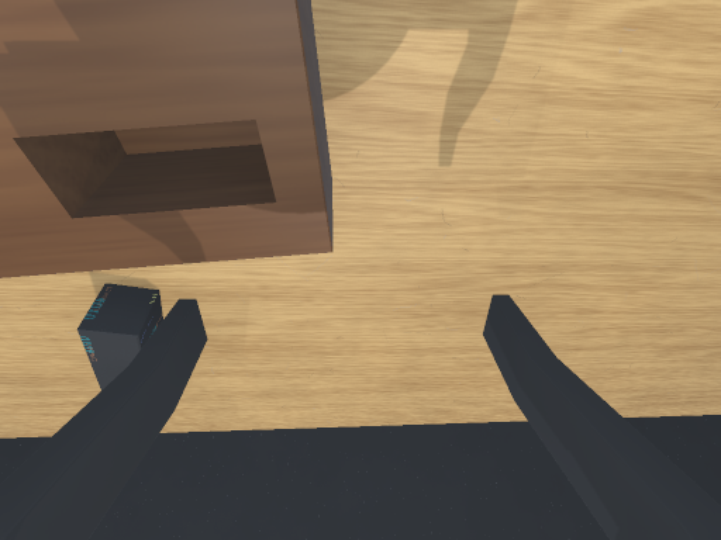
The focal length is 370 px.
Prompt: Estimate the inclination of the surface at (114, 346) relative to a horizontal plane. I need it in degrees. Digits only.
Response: 0

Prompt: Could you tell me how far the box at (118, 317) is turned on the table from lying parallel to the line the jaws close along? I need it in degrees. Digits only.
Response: 75

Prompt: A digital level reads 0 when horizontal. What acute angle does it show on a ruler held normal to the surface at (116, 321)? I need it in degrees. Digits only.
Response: 0

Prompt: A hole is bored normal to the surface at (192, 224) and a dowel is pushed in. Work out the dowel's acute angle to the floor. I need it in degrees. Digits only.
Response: 90

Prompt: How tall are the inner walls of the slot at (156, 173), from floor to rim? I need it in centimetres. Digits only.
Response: 4.4

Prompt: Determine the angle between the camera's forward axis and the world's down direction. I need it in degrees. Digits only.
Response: 44

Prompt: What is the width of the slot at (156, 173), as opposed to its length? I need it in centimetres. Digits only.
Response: 2.7

